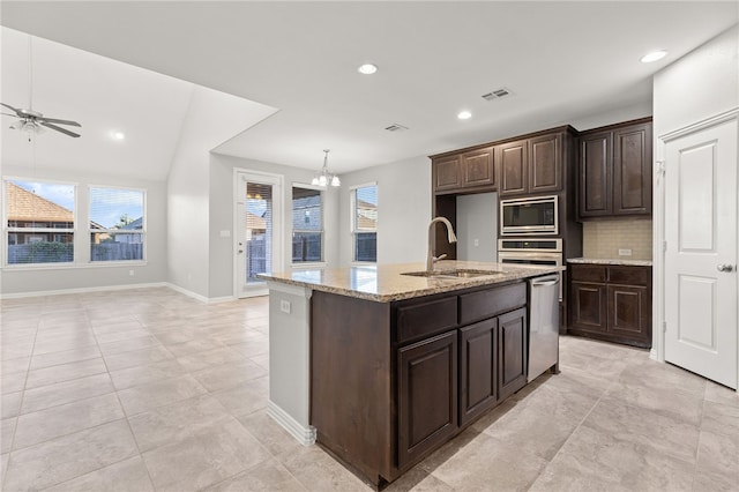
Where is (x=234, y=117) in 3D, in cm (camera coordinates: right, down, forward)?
(-197, -189, 497)

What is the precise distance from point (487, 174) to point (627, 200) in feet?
5.23

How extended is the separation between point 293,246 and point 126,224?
383 centimetres

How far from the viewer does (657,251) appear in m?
3.20

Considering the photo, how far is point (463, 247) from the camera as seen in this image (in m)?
5.54

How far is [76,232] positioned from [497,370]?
27.4 ft

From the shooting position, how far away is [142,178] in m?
7.64

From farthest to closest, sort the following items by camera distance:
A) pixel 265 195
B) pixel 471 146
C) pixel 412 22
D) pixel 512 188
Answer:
pixel 265 195 > pixel 471 146 > pixel 512 188 > pixel 412 22

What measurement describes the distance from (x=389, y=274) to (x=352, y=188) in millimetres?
5454

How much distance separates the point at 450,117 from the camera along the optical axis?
4207mm

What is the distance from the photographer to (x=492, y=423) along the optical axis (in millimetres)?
2105

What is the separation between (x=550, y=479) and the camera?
5.21ft

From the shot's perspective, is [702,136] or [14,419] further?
[702,136]

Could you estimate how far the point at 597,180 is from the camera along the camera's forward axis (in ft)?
13.0

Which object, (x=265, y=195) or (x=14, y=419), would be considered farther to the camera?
(x=265, y=195)

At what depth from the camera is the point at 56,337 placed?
3.91 m

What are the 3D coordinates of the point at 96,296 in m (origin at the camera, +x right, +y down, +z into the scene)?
(-5.28, 0.97, 6.57)

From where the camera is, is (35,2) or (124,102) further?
(124,102)

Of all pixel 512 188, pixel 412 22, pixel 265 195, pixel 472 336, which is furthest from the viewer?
pixel 265 195

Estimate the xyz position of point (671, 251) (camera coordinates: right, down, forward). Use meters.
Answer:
(2.73, 0.05, 3.07)

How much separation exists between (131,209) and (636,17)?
8.91 m

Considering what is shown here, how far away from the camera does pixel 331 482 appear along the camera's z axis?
1576 millimetres

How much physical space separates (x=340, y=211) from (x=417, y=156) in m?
2.46
